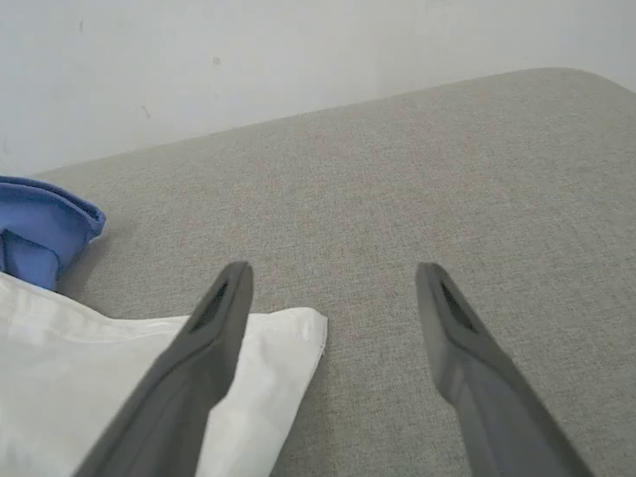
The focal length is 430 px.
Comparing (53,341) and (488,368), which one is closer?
(488,368)

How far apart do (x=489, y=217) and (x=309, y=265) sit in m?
0.121

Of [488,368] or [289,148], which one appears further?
[289,148]

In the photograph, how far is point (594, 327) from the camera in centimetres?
20.7

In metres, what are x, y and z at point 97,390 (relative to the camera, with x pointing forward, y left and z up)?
(0.186, 0.094, -0.065)

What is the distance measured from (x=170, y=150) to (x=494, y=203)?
34.3 cm

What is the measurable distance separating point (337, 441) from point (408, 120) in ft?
0.999

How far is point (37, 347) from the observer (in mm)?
227

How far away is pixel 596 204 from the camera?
0.268 meters

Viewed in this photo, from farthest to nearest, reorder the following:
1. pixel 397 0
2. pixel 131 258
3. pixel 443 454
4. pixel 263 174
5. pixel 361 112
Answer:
pixel 397 0 > pixel 361 112 > pixel 263 174 > pixel 131 258 > pixel 443 454

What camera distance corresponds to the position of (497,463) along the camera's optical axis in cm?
6.4

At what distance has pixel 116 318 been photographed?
269 millimetres

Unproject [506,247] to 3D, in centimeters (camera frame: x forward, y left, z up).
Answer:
(25.3, -11.4, -0.5)

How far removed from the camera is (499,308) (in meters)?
0.223

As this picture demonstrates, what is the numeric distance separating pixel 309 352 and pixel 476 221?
0.463ft

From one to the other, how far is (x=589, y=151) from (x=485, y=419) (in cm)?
32.1

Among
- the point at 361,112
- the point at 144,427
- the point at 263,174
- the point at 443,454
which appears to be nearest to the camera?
the point at 144,427

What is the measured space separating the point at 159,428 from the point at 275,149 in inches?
14.25

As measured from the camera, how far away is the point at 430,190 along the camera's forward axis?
1.007 ft

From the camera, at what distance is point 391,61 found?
1.940 ft

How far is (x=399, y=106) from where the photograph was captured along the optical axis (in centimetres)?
44.7

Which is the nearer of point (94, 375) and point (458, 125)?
point (94, 375)

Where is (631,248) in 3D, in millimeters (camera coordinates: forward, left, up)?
(237, -181, -6)
